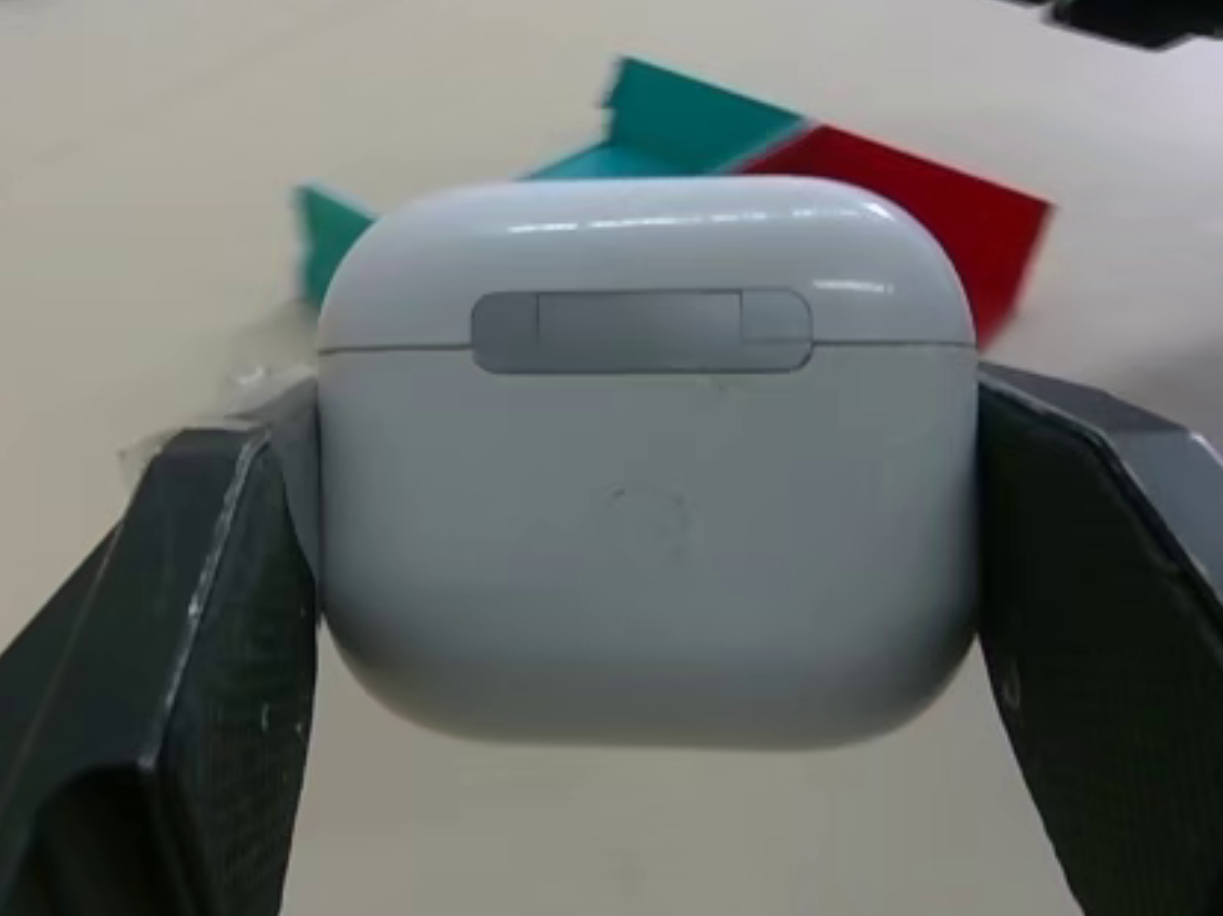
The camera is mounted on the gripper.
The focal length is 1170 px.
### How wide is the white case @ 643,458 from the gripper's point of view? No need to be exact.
That'd be about 50 mm.

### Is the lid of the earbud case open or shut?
The lid is shut.

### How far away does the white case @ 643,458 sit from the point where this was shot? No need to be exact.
About 87 mm from the camera.

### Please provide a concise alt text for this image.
A glossy, rounded white object is held between two dark gripper fingers above a pale surface, with teal and red items behind it.

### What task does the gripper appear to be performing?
The gripper appears to be grasping a white earbud case, possibly to pick it up or move it.

